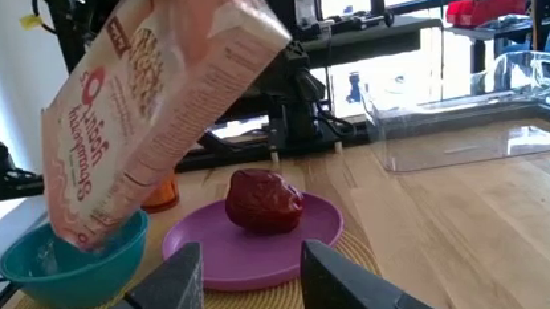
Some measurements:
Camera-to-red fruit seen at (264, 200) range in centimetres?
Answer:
around 46.0 centimetres
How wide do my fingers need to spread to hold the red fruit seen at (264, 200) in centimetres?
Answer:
around 8.3 centimetres
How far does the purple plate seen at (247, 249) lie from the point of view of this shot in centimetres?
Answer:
around 47.0 centimetres
